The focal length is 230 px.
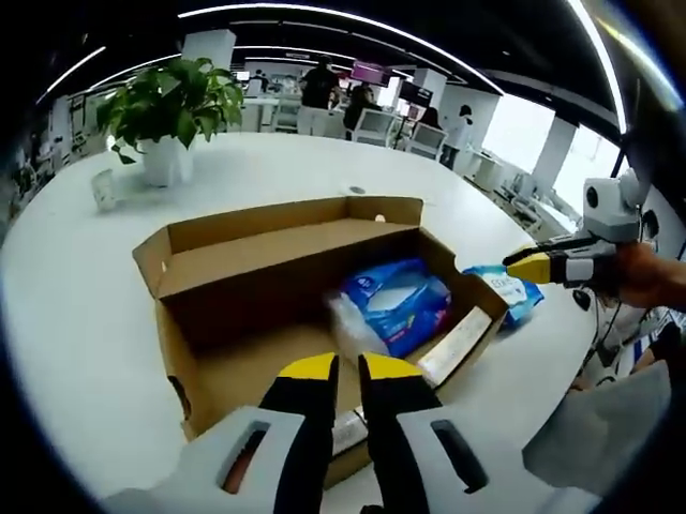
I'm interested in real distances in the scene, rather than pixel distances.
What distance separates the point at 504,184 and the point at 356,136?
11.418 feet

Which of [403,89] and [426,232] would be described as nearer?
[426,232]

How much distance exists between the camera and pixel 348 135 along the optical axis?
2.570m

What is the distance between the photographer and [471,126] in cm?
295.0

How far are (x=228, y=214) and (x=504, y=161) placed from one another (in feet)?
17.955

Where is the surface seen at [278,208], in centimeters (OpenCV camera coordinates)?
(-10.6, -6.8, 31.2)

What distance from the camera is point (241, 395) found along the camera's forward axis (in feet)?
0.512

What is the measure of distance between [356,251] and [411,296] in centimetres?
7.0

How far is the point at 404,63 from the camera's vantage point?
4651 mm

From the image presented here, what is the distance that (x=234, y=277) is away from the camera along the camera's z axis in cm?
15.6

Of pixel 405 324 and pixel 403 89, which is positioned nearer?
pixel 405 324

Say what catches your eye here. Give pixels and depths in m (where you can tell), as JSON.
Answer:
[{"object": "potted green plant", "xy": [173, 107]}, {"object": "broad white table", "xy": [75, 289]}, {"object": "soft blue packet", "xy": [399, 301], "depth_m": 0.207}, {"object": "open shoe box", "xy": [241, 273], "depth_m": 0.159}]

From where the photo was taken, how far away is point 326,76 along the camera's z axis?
6.783 feet

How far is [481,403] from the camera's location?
19.0 centimetres

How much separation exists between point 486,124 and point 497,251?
5.808 metres

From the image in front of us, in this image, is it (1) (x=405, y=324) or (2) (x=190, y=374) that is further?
(1) (x=405, y=324)

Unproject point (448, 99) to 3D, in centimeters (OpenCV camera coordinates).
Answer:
(290.1, -464.4, 509.5)

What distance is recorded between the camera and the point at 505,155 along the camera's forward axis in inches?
155.57
